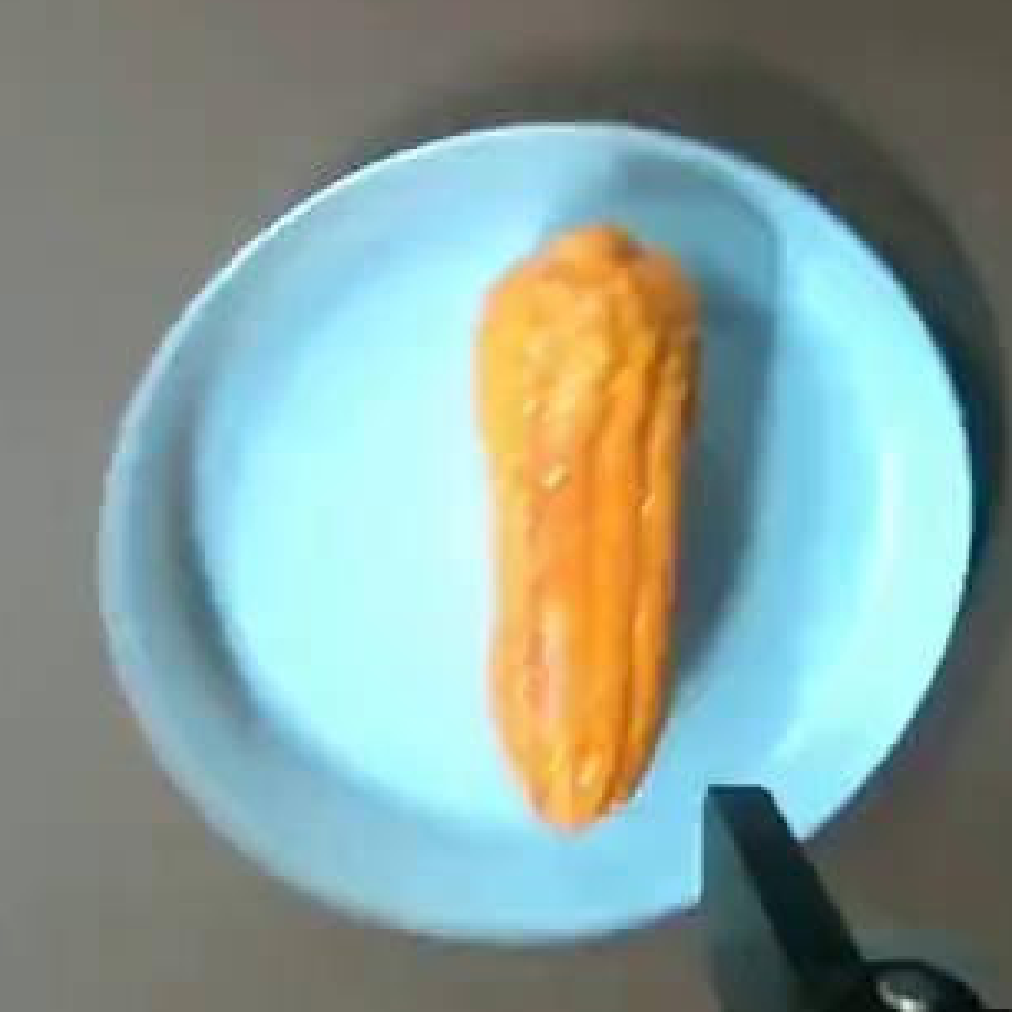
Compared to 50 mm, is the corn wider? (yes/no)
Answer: No
